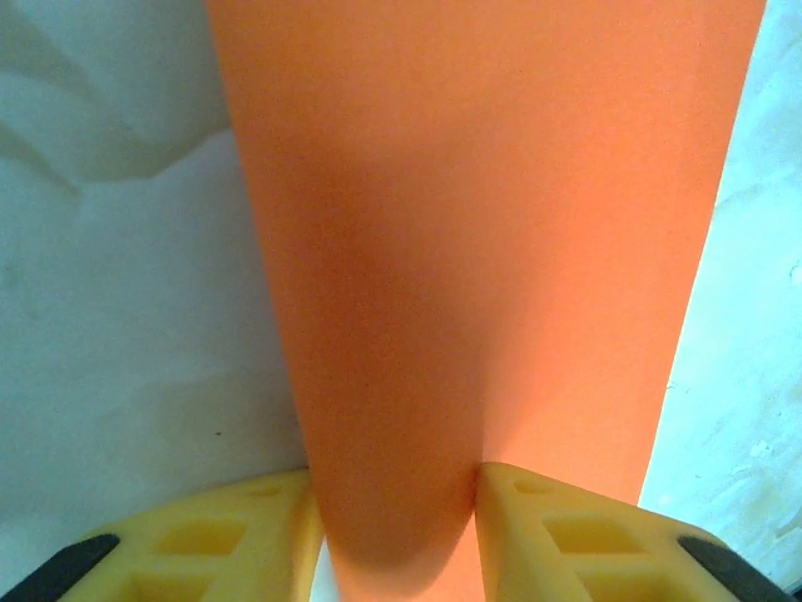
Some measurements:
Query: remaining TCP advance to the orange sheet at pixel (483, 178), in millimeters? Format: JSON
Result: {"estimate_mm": 6}
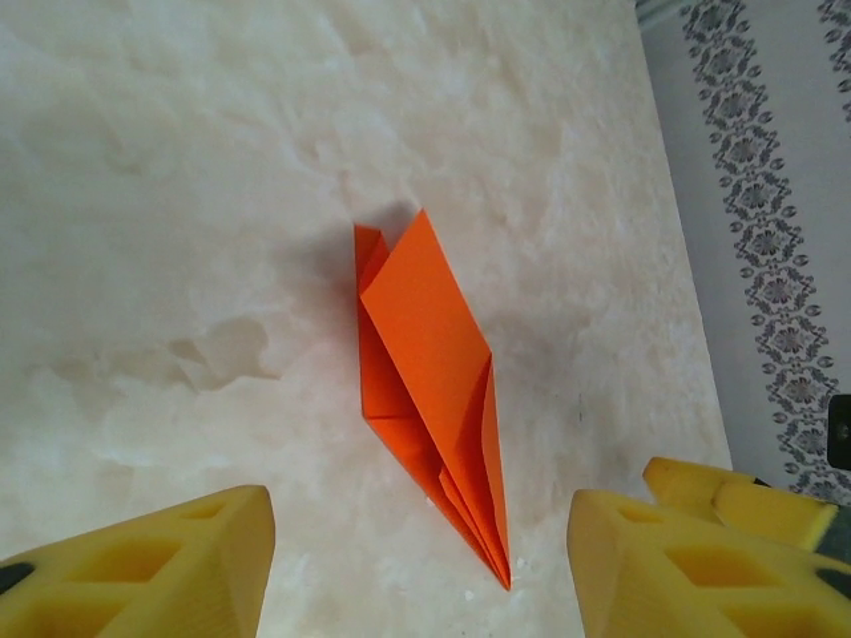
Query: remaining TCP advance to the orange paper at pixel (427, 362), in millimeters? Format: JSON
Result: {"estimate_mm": 145}
